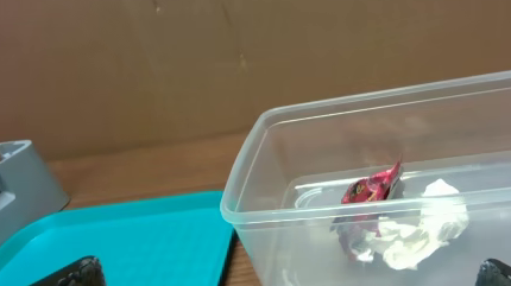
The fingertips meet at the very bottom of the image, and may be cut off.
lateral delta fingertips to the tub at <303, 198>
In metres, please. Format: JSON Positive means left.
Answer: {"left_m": -0.016}
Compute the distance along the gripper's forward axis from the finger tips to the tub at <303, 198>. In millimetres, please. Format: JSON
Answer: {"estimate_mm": 301}
